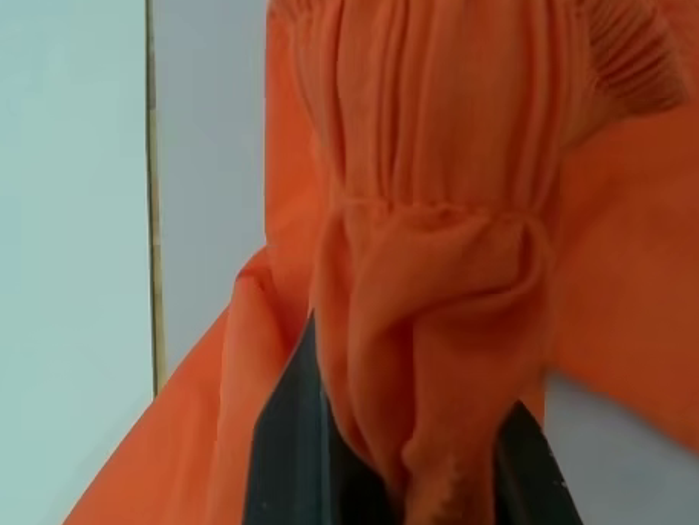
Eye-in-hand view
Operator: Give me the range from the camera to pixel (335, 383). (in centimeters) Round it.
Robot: 6 centimeters.
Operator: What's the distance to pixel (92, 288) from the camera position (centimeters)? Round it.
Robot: 29 centimeters.
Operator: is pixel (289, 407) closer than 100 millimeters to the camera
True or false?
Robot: True.
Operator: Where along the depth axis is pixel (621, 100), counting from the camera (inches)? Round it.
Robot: 3 inches.
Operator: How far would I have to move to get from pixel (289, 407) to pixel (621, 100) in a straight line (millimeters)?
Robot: 53 millimeters.
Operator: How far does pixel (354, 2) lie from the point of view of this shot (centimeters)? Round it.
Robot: 6 centimeters.
